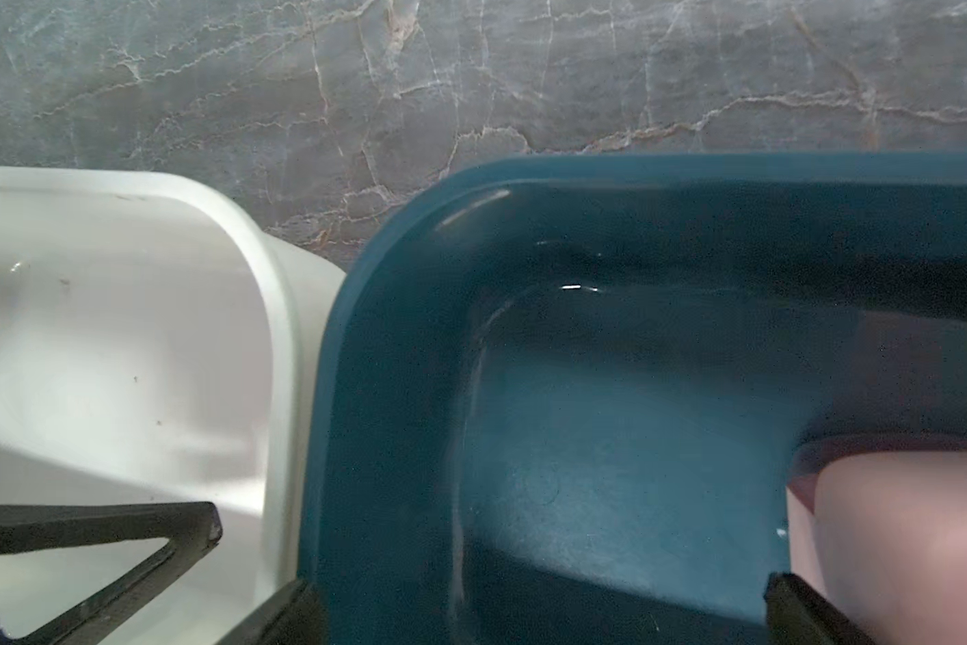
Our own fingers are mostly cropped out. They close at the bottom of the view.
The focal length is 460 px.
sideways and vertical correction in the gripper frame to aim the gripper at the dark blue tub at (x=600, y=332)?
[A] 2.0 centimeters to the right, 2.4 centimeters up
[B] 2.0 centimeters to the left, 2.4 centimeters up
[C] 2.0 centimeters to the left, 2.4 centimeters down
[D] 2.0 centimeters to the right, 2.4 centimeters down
A
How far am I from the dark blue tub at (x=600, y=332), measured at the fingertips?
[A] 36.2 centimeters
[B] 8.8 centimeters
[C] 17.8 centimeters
B
